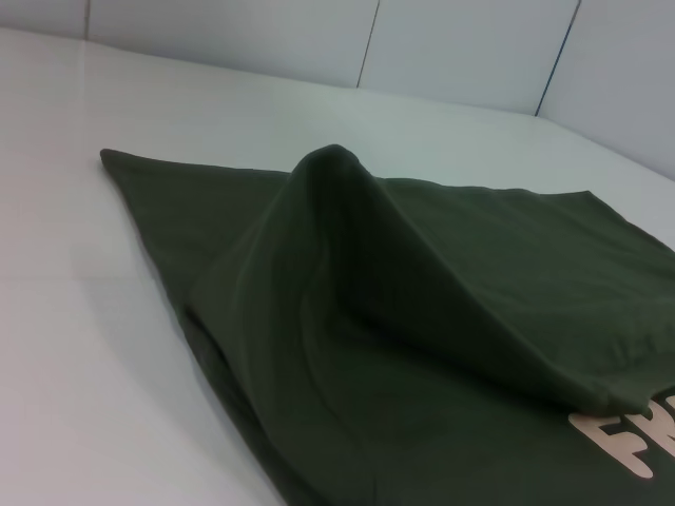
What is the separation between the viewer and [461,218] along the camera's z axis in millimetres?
561

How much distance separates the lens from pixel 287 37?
0.915 metres

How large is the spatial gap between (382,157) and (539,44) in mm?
581

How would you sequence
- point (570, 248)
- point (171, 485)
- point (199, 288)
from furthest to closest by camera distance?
point (570, 248), point (199, 288), point (171, 485)

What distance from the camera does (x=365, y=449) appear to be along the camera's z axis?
10.40 inches

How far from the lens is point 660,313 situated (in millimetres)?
482

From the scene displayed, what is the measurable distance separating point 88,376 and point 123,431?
0.036m

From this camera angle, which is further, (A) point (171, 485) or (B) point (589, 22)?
(B) point (589, 22)

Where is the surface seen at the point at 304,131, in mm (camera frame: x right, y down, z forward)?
(-29, -138, 703)

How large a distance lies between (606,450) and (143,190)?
33.0 cm

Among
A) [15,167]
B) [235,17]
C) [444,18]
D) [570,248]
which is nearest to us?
[15,167]

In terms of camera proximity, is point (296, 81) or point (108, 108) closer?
point (108, 108)

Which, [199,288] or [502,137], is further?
[502,137]

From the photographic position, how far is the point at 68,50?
0.762 meters

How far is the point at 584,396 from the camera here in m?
0.327

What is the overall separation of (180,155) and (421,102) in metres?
0.571

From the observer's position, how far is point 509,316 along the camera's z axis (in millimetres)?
411

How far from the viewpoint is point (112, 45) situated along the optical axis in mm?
832

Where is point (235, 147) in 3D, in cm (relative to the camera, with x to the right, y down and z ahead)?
(-8.7, -10.2, 59.4)

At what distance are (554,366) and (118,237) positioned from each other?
0.842 feet

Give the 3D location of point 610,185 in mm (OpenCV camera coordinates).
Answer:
(360, -93, 834)

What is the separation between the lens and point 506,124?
1.023 metres

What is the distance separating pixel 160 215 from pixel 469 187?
0.346 m
